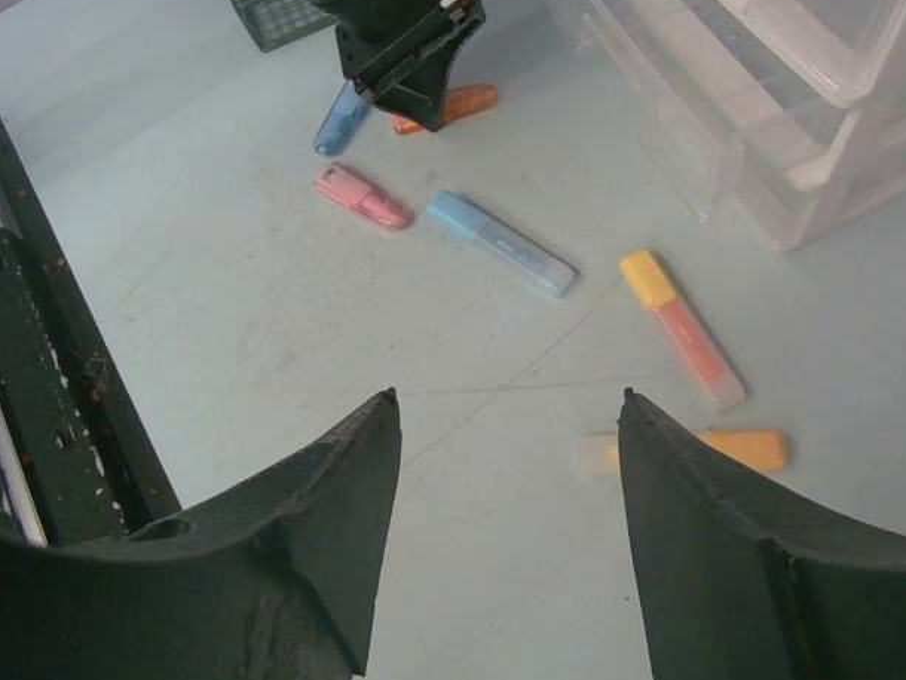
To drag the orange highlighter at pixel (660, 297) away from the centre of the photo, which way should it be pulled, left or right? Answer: right
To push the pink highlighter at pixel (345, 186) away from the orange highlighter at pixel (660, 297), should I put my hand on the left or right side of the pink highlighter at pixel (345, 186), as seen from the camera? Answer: right
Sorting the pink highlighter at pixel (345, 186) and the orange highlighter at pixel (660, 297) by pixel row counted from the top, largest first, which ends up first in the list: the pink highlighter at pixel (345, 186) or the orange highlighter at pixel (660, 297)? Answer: the orange highlighter
